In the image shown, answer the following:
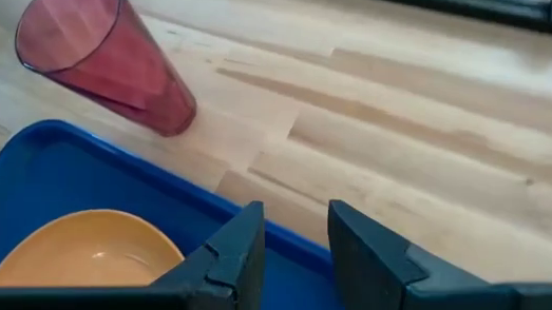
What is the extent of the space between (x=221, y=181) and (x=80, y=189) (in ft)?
0.56

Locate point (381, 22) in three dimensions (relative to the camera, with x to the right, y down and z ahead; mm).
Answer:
(113, -142, 369)

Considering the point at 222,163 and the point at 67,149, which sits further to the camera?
the point at 67,149

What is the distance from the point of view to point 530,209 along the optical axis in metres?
0.28

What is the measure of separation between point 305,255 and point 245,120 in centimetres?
15.4

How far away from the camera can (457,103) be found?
325mm

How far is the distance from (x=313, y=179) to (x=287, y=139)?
0.05m

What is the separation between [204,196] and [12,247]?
0.24 metres

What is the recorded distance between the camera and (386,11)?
373mm

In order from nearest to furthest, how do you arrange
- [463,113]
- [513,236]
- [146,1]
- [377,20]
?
[513,236], [463,113], [377,20], [146,1]

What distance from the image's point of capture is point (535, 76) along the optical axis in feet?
1.04

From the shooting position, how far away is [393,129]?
330mm

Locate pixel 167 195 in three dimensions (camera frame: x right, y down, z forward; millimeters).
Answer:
(-115, 43, 357)

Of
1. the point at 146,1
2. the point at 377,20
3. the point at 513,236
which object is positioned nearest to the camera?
the point at 513,236

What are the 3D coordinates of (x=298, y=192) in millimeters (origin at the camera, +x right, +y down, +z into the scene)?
(21, 36, 330)

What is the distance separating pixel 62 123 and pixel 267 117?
0.24 m

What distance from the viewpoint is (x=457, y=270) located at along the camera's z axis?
0.07 metres

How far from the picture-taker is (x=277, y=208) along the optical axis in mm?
329

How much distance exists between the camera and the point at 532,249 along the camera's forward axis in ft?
0.90

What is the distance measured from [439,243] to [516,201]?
0.07m

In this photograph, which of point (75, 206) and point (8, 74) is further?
point (8, 74)

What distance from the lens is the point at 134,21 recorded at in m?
0.26

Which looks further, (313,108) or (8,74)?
(8,74)
